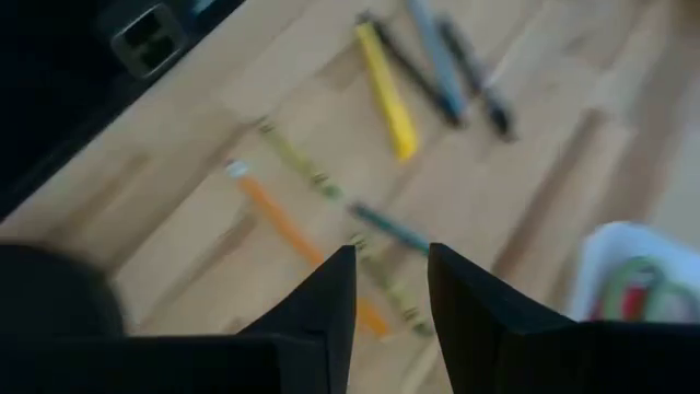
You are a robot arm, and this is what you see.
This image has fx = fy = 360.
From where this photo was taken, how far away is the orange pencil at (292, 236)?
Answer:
The camera sees the orange pencil at (292, 236) at a depth of 0.26 m.
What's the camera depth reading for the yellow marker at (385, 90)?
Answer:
The camera is separated from the yellow marker at (385, 90) by 0.29 m.
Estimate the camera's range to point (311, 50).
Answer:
The camera's distance to point (311, 50) comes out to 0.31 m.
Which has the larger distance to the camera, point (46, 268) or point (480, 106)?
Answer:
Comparing point (480, 106) and point (46, 268), the more distant object is point (480, 106).
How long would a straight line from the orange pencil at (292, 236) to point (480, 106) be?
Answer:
The distance of the orange pencil at (292, 236) from point (480, 106) is about 0.19 m.
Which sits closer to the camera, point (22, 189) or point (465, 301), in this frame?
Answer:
Between point (22, 189) and point (465, 301), the one more in the foreground is point (465, 301).
